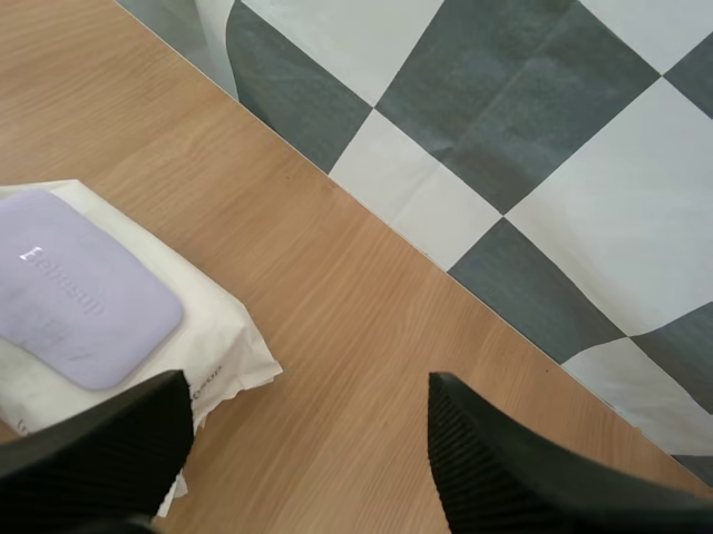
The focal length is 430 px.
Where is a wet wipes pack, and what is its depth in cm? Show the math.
Pixel: (82, 306)
Endpoints: (25, 348), (109, 235)
Size in the image = √((109 - 25)² + (348 - 235)²) = 141 px
Physical size ≈ 7.1 cm
Distance = focal length · physical size / size in the image = 430 · 7.1 / 141 = 21.7 cm
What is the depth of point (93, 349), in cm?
21.5
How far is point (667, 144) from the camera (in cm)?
30.0
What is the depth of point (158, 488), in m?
0.10
